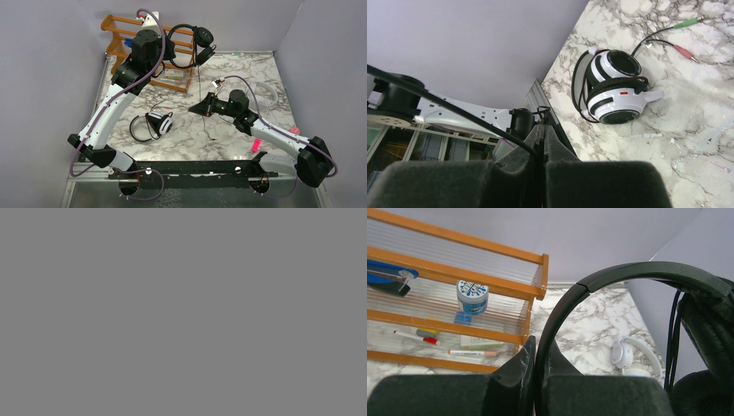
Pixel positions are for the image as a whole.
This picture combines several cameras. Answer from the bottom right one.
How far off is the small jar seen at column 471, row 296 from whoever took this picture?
about 395 millimetres
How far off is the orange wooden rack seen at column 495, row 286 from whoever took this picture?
about 342 millimetres
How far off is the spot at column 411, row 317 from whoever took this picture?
about 401 millimetres
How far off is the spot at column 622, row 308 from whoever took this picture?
about 845 millimetres
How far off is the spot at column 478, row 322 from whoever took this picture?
about 560 millimetres
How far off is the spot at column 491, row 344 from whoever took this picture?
about 530 millimetres
